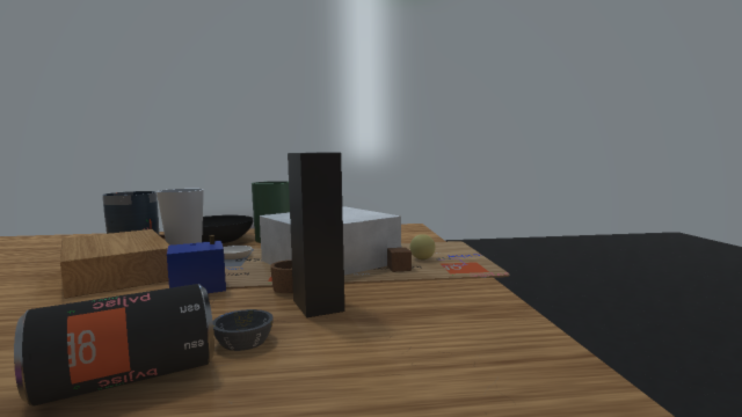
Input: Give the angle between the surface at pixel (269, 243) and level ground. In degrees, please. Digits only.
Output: 90
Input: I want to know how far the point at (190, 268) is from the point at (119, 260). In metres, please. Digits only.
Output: 0.112
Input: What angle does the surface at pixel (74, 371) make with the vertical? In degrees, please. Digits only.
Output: 6
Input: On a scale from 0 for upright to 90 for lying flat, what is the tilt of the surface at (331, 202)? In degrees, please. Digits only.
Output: 0
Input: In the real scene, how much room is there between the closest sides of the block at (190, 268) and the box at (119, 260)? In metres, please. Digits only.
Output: 0.034
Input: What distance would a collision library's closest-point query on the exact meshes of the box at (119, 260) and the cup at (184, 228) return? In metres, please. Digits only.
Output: 0.013
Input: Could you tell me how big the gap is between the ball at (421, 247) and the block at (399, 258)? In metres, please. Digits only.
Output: 0.027
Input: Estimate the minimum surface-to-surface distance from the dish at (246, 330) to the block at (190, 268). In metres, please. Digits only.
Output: 0.127
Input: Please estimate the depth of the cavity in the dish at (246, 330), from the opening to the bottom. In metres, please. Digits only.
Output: 0.015
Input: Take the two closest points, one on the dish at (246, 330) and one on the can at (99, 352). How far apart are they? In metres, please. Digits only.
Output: 0.006
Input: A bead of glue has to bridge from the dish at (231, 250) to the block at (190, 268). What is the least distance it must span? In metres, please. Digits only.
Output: 0.108
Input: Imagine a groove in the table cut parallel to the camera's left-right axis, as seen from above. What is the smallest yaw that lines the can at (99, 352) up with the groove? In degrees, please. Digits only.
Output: 29
